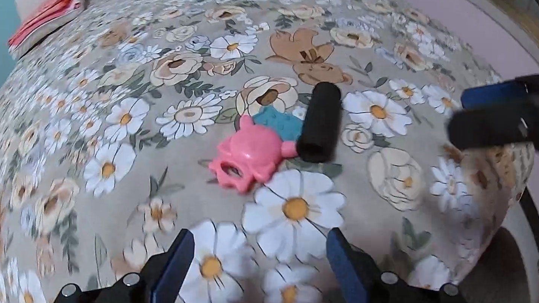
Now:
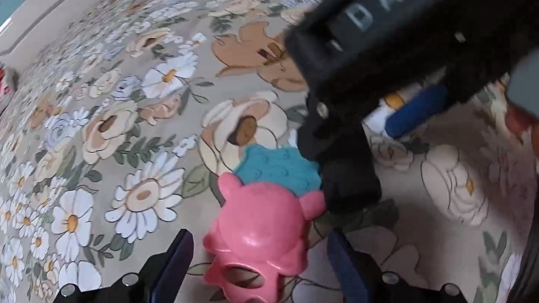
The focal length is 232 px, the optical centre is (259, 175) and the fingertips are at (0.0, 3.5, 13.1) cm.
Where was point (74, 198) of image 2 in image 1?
[134, 104]
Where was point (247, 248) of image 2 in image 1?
[241, 156]
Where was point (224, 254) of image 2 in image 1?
[226, 155]
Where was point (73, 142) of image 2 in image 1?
[144, 67]
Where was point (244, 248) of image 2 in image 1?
[239, 156]
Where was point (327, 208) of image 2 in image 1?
[298, 154]
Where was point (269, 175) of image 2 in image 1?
[272, 125]
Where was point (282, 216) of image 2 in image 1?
[268, 146]
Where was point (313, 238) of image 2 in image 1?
[282, 168]
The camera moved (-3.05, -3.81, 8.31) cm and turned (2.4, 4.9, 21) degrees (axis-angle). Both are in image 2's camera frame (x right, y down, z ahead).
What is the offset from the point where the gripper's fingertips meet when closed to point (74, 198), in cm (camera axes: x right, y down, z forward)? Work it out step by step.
Match in image 1: (134, 104)
Lens distortion: too large to triangulate
Depth: about 17.9 cm
Right of the camera: about -18.8 cm
Down from the camera: about 2.4 cm
Offset = (right, down, depth) - fingertips = (-18.8, 2.4, 17.9) - (0.0, 3.5, 13.1) = (-18.8, -1.1, 4.8) cm
Between the fingers? no
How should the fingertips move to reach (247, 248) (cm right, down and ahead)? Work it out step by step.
Match in image 1: (241, 156)
Lens distortion: small
Without the rotation = (241, 156) rotated by (-2.4, -4.9, -21) degrees = (217, 177)
Disparity in y = 177 - 248 = -71 px
Pixels from centre = 177 - 175 = 2 px
Depth = (focal length * move down - pixels from centre * move ahead) / disparity = (232 * (-3.81) - 2 * 8.31) / (-71) = (-883.92 - 16.62) / (-71) = -900.54 / (-71) = 12.7 cm
Right of the camera = (x - centre x) * depth / focal length = (247 - 259) * 12.7 / 232 = -0.7 cm
Down from the camera = (y - centre y) * depth / focal length = (248 - 175) * 12.7 / 232 = 4.0 cm
Offset = (right, down, depth) - fingertips = (-0.7, 4.0, 12.7) - (0.0, 3.5, 13.1) = (-0.7, 0.5, -0.4) cm
Between the fingers? yes
